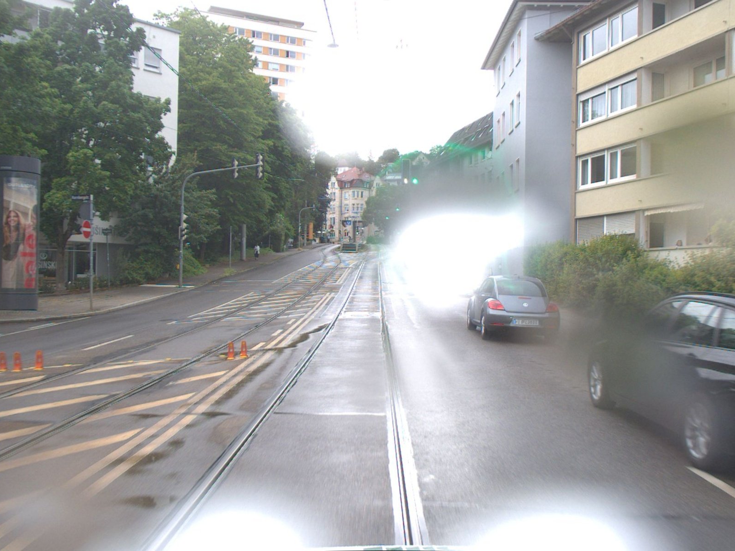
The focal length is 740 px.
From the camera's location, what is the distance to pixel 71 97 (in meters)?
32.6

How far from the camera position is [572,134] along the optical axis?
34375 mm

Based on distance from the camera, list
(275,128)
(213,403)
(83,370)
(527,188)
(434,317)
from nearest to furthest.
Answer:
(213,403), (83,370), (434,317), (527,188), (275,128)

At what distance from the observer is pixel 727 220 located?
1812cm

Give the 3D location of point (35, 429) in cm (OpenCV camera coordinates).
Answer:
(-324, 143, 733)

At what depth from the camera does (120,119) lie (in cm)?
3263

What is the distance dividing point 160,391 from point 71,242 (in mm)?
33997

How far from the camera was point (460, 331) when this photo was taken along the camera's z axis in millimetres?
18995

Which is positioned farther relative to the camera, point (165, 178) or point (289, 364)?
point (165, 178)

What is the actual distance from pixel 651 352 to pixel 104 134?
30.7 meters

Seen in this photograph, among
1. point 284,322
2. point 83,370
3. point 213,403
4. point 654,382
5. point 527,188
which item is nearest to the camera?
point 654,382

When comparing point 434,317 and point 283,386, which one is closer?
point 283,386

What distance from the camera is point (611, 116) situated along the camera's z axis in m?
31.7

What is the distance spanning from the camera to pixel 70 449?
6.55 m

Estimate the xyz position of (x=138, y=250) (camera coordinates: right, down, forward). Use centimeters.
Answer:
(-1285, -137, 4195)

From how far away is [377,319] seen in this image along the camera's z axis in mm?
21789

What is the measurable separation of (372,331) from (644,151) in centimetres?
1697

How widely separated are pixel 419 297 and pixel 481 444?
973 inches

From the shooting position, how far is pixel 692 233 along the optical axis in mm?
29026

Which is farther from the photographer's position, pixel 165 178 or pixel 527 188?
pixel 165 178

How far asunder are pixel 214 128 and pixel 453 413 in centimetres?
5362

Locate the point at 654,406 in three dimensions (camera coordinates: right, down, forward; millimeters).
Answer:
(2952, 1280, 7563)

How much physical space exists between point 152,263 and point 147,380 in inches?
1227
